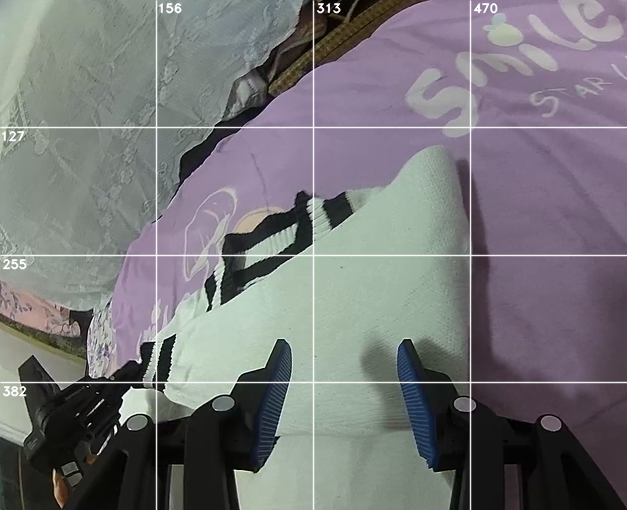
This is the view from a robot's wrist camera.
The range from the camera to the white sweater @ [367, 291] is 17 cm.
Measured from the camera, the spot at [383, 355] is 15 cm away.
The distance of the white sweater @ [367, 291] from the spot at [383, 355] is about 4 cm.
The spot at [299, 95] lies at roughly 34 cm from the camera.
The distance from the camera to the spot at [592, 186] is 10 cm.
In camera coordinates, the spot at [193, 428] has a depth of 7 cm.
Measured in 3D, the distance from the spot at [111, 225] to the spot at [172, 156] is 29 cm.
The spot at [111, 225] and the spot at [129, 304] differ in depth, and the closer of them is the spot at [129, 304].
